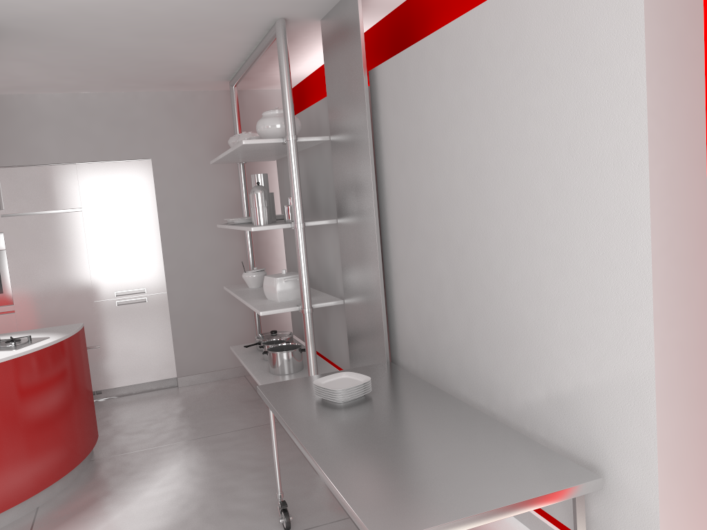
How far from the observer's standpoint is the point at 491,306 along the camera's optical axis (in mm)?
2340

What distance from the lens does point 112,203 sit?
5.20 meters

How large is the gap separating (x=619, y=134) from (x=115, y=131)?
4.52 meters

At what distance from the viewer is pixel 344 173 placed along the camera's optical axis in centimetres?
349

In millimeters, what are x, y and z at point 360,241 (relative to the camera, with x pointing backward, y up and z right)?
(-3388, 132, 36)

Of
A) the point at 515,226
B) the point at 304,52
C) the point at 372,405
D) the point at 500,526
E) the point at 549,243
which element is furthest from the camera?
the point at 304,52

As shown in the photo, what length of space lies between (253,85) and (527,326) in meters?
3.97

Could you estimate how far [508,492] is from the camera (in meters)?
1.75

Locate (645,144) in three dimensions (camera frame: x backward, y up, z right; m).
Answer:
(-1.57, 0.31, 0.75)

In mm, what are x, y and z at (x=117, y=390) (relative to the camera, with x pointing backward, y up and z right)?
(-5371, -1105, -2074)

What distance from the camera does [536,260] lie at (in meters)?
2.05

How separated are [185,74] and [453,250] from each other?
3.09 metres

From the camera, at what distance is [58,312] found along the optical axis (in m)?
5.11

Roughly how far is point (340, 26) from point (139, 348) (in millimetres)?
3405

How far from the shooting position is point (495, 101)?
85.0 inches

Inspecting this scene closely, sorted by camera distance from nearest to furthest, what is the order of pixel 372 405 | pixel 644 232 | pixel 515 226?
1. pixel 644 232
2. pixel 515 226
3. pixel 372 405

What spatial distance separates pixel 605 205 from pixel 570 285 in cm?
29

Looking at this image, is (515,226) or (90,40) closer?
(515,226)

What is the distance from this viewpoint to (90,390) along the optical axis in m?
4.04

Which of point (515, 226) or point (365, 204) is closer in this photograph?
point (515, 226)

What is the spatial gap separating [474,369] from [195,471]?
6.67 ft

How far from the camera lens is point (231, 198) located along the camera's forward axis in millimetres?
5543

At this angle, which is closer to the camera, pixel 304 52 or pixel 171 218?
pixel 304 52
